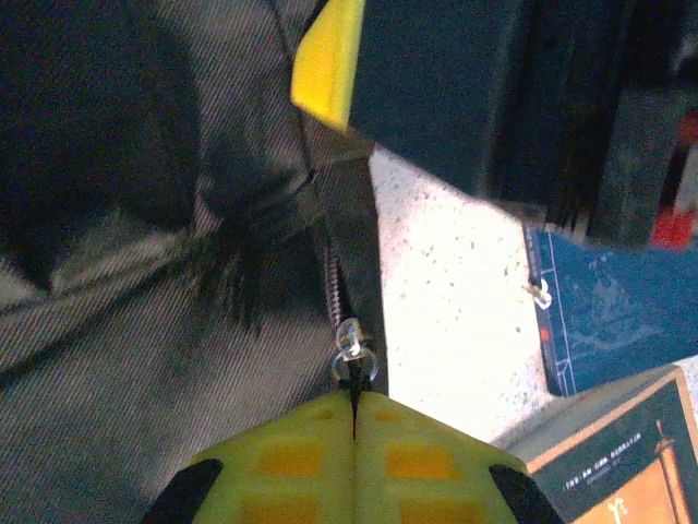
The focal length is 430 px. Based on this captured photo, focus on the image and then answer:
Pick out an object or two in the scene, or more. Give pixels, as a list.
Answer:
- zipper teeth [331,275]
- zipper slider [351,348]

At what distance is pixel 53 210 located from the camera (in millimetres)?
130

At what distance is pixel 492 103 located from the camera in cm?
7.8

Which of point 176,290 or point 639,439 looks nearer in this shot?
point 176,290

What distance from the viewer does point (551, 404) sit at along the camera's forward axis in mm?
231

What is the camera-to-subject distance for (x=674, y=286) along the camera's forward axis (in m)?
0.246

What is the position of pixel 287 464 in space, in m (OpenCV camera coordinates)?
(-0.010, 0.032, 0.067)

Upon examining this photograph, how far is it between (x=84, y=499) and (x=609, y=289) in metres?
0.259

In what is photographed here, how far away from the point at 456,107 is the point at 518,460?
0.062m

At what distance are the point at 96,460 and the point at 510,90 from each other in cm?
16.6

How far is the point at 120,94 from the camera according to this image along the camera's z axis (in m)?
0.132

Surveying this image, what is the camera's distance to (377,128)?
0.090 meters

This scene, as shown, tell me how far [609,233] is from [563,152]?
0.064ft

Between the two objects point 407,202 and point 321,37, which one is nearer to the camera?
point 321,37

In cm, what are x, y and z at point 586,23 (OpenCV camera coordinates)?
(4.2, -4.2, 7.4)

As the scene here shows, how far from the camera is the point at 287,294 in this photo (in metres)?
0.159

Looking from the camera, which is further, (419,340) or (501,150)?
(419,340)

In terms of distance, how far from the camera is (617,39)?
70 mm
